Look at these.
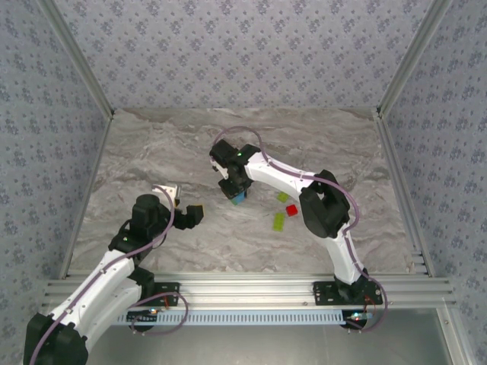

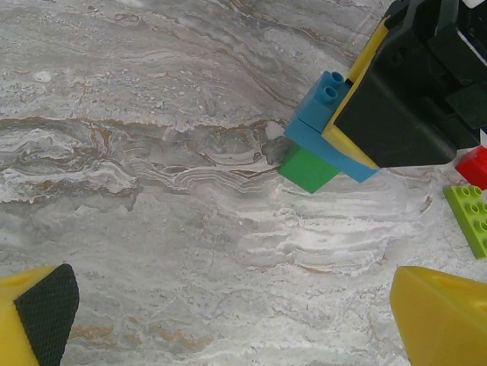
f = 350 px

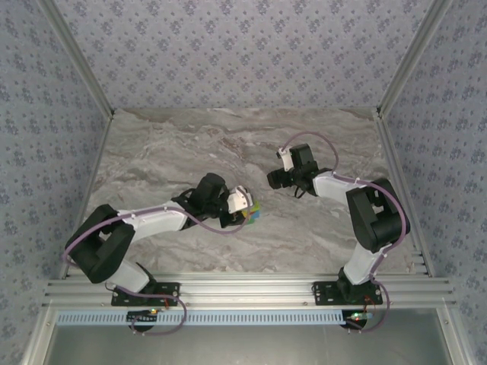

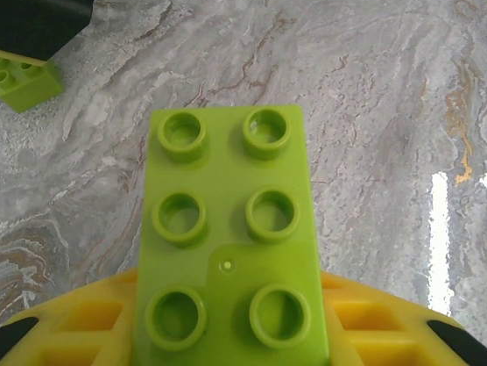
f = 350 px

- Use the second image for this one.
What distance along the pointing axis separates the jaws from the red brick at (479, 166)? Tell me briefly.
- 0.220 metres forward.
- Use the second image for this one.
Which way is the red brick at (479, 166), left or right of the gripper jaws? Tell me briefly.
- Confirmed: right.
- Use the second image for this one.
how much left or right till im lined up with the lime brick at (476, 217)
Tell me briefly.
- 0.214 metres to the right, approximately.
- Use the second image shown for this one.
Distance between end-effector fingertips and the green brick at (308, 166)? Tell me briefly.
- About 0.165 metres from the green brick at (308, 166).
